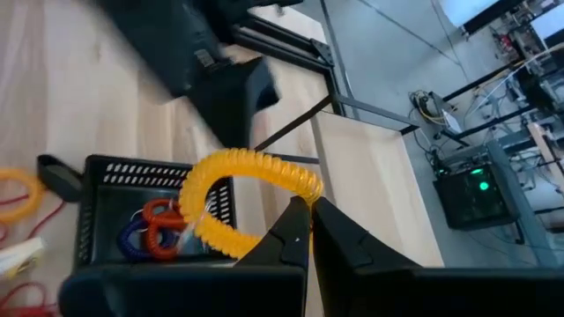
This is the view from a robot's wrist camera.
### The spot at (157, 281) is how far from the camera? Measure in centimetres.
about 3.4 cm

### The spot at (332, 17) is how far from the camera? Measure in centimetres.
about 286.5 cm

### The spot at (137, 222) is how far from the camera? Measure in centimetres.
about 31.7 cm

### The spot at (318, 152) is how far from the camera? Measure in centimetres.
about 34.4 cm

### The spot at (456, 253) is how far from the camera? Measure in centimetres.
about 253.8 cm

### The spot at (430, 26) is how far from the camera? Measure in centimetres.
about 453.5 cm

